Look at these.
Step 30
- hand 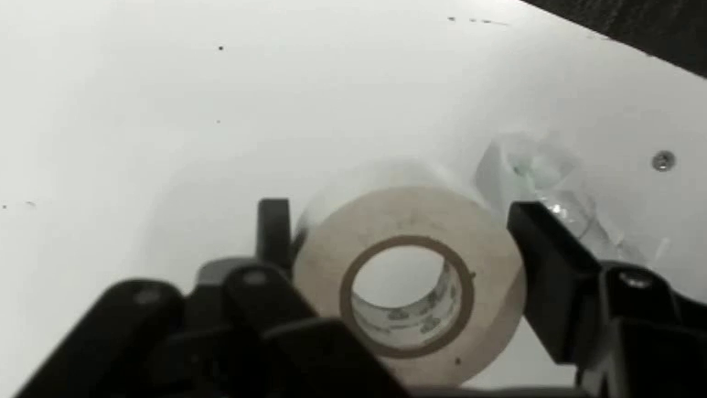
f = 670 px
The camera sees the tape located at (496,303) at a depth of 153 millimetres.
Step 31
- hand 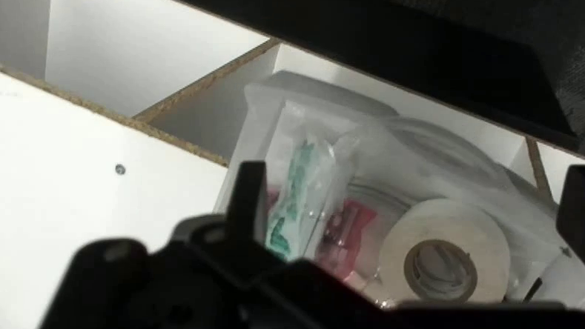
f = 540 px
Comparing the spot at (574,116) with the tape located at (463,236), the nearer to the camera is the tape located at (463,236).
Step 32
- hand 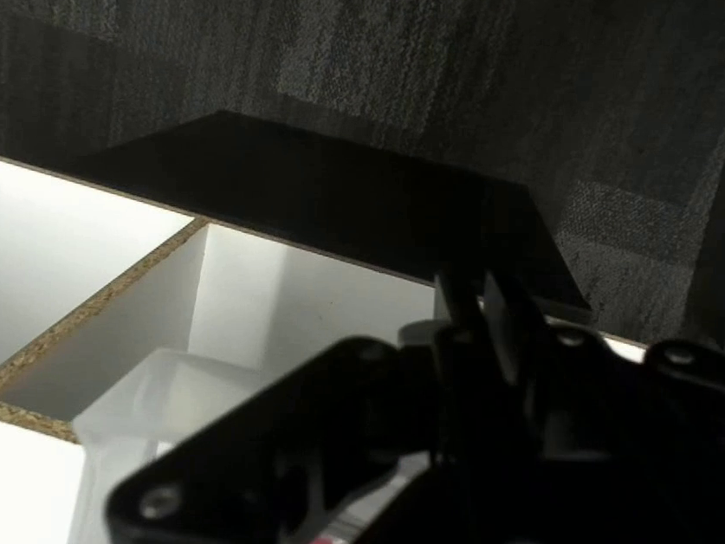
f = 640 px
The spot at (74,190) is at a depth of 562 millimetres.
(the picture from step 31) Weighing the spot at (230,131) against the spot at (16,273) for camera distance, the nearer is the spot at (16,273).
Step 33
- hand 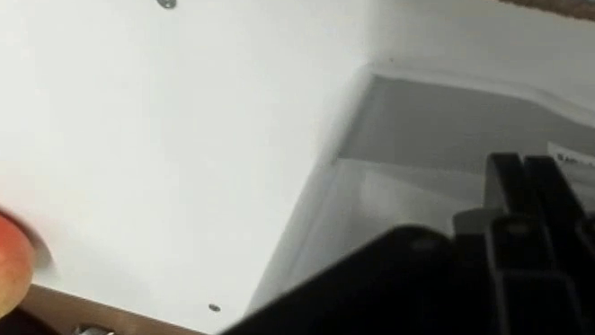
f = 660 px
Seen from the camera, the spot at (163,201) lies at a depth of 351 millimetres.
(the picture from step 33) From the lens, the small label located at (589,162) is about 207 millimetres away.
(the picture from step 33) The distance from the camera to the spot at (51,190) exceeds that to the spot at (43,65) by 74 millimetres.
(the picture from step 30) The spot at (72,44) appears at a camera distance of 280 millimetres.
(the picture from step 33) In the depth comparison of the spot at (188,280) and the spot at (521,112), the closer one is the spot at (521,112).
